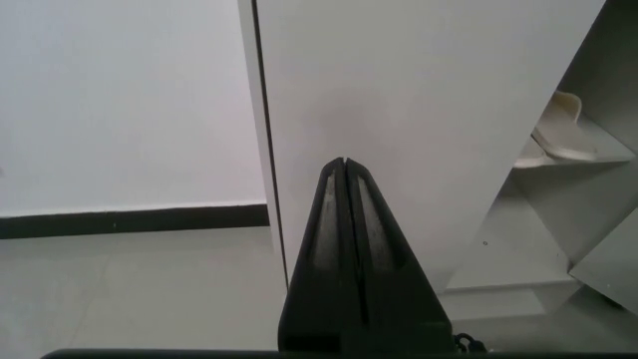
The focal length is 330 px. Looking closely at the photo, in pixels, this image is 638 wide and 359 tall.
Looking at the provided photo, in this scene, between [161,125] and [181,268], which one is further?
[181,268]

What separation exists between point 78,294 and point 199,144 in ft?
1.44

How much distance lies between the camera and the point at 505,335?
2.243 ft

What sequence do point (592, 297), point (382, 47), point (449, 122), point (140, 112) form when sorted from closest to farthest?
point (382, 47), point (449, 122), point (140, 112), point (592, 297)

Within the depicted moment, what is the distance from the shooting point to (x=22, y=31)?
0.52 meters

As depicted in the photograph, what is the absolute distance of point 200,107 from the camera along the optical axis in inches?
24.47

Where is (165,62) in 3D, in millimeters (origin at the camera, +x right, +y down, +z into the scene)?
(-259, -209, 561)

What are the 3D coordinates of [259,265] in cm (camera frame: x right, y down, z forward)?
(-13.5, 19.4, 77.3)

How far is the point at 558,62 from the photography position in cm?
28.0

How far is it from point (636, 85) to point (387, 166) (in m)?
0.45

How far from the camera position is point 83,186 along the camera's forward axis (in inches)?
29.10

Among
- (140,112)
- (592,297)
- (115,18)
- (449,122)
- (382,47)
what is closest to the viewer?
(382,47)

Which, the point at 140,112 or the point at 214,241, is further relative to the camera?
the point at 214,241

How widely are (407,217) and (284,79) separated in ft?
0.77

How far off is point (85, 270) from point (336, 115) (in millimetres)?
771

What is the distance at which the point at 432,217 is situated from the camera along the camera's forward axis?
413mm

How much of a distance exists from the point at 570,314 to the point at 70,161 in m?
1.14

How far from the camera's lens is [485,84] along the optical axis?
0.950 ft

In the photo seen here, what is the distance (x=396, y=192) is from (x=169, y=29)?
17.49 inches

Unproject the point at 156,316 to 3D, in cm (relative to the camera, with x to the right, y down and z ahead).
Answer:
(-34.2, 28.4, 69.3)

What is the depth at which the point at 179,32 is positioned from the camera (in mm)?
530

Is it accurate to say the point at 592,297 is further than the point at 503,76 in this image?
Yes

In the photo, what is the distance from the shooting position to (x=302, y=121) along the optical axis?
0.30 metres
